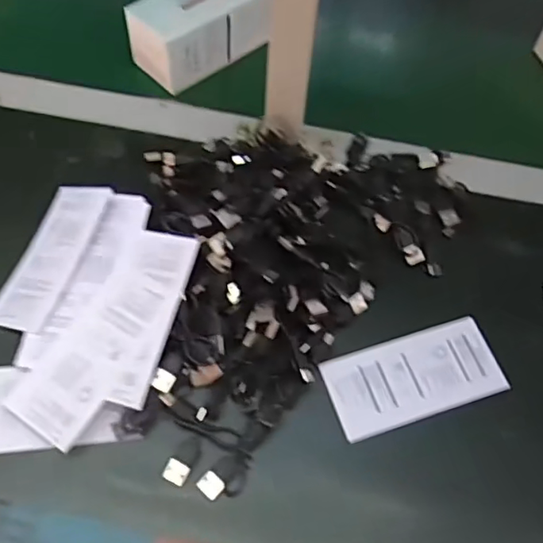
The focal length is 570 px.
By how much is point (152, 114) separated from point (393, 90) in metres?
1.026

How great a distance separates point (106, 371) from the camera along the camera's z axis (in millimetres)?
370

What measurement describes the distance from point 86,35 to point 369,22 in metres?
0.816

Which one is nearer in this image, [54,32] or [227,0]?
[227,0]

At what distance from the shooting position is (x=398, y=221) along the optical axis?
44.1cm

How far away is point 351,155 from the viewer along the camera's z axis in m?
0.486

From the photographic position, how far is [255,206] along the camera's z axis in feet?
1.348

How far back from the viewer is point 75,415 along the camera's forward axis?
360mm

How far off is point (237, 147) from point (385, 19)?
998 mm

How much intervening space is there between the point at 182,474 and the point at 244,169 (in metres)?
0.223

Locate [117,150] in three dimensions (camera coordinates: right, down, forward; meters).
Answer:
(-0.131, -0.103, 0.487)

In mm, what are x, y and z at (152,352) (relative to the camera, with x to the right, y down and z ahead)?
(-77, 52, 372)

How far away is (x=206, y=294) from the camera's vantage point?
1.285 ft

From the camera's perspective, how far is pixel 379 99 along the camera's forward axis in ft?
4.618

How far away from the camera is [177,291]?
0.386 meters

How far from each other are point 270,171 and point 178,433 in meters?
0.200

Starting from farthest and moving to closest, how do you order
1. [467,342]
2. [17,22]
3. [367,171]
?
1. [17,22]
2. [367,171]
3. [467,342]

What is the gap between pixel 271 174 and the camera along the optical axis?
17.01 inches

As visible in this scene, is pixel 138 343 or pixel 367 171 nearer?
pixel 138 343

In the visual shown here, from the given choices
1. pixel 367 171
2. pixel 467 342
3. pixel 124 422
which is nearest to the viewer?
pixel 124 422

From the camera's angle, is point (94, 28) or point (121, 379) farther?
point (94, 28)

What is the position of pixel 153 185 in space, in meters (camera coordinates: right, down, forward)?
(-0.092, -0.067, 0.450)

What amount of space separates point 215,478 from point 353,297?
156 mm
